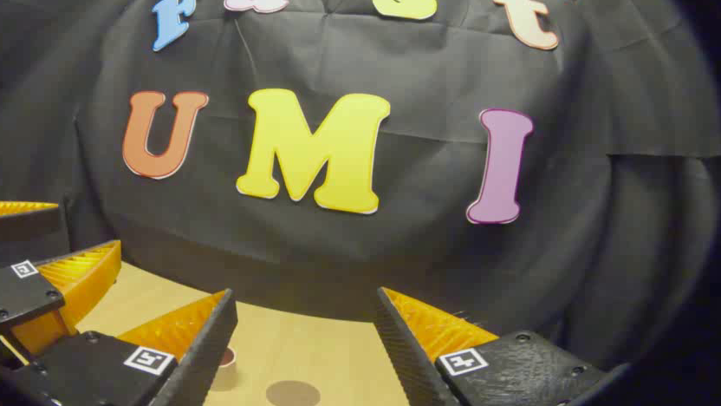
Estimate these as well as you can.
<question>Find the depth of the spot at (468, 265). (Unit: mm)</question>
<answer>576 mm</answer>
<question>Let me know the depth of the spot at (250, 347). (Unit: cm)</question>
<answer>56.2 cm</answer>
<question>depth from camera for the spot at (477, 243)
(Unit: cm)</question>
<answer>57.1 cm</answer>
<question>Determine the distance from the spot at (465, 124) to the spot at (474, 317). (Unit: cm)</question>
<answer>52.2 cm</answer>
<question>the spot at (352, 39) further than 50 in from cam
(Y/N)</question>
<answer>N</answer>
